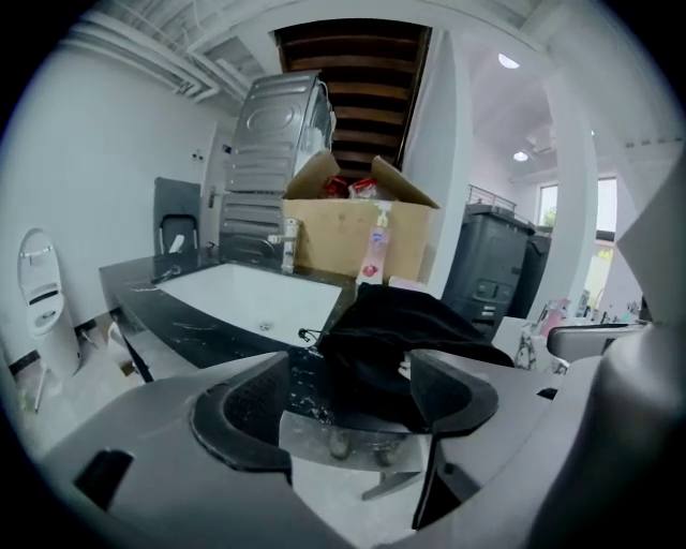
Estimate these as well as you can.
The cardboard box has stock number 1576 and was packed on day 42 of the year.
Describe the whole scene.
A wide-angle view shows a white-walled room with a dark counter, a white sink and a black cloth in front of the gripper. An open cardboard box and a pump bottle stand behind the sink, with stacked grey appliances beyond them. A toilet is on the left, and large dark bins stand on the right.
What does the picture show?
A gripper is held over a dark countertop with a white sink, a black cloth, a pump bottle and an open cardboard box.
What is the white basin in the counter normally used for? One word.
Washing
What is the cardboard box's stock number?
Stock number 1576
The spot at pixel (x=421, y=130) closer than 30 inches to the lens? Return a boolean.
False
